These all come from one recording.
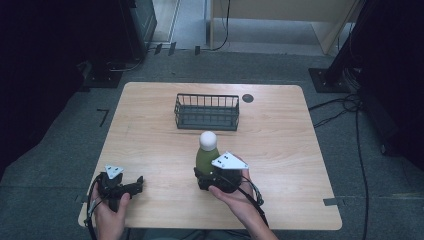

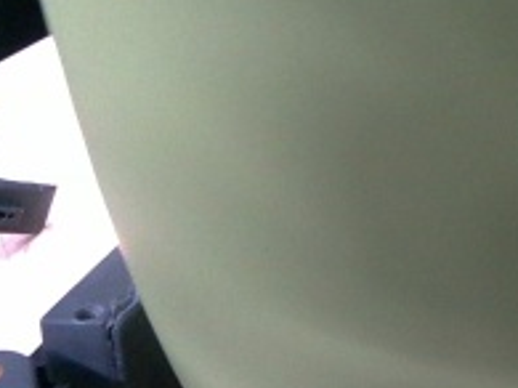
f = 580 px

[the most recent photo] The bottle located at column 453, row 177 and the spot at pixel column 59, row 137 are 34.1 cm apart.
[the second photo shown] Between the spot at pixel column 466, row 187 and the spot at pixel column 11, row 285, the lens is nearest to the spot at pixel column 466, row 187.
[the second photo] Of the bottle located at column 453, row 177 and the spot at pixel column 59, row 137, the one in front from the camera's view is the bottle located at column 453, row 177.
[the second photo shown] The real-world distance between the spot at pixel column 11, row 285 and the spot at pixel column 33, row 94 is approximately 15.9 cm.
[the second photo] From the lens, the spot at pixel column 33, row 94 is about 39.6 cm away.
